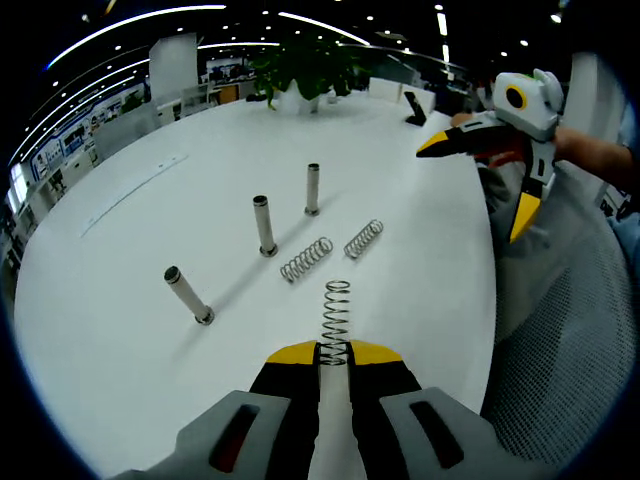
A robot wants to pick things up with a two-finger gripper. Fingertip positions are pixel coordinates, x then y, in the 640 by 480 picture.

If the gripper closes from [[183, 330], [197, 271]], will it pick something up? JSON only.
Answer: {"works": true}

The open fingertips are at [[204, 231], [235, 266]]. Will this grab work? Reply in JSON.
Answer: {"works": false, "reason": "misses"}

